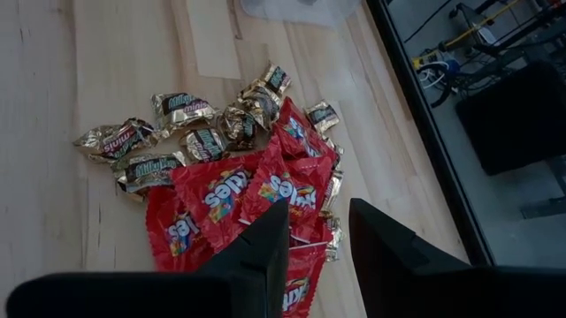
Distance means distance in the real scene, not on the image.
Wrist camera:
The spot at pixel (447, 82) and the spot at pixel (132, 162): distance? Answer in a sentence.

The distance separating the spot at pixel (447, 82) and the spot at pixel (132, 162) is roughly 88.1 inches.

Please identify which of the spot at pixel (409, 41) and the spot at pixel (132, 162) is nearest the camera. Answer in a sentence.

Between the spot at pixel (132, 162) and the spot at pixel (409, 41), the nearer to the camera turns out to be the spot at pixel (132, 162).

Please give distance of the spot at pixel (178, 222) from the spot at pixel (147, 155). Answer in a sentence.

The Euclidean distance from the spot at pixel (178, 222) to the spot at pixel (147, 155) measures 2.2 inches.

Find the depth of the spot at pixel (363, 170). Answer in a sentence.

The distance from the camera to the spot at pixel (363, 170) is 12.6 inches.

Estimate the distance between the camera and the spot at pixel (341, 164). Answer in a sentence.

Relative to the camera, the spot at pixel (341, 164) sits at a depth of 12.1 inches.

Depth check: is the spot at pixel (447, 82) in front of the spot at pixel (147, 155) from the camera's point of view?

no

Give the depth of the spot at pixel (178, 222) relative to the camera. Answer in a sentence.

Looking through the camera, the spot at pixel (178, 222) is about 7.5 inches away.

